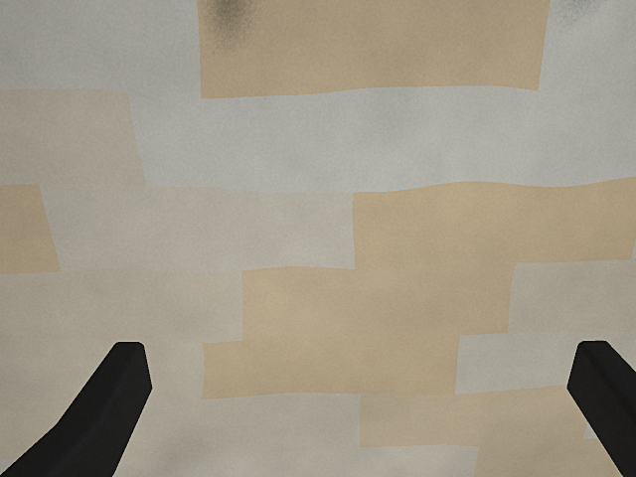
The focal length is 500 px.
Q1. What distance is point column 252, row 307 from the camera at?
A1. Approximately 0.193 metres.

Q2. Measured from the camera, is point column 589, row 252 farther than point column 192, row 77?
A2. Yep.

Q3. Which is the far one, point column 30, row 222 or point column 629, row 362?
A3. Point column 629, row 362.

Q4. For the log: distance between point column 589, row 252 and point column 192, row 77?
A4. Approximately 0.157 metres.

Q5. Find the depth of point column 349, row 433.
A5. Approximately 0.225 metres.

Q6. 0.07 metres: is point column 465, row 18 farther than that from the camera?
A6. Yep.

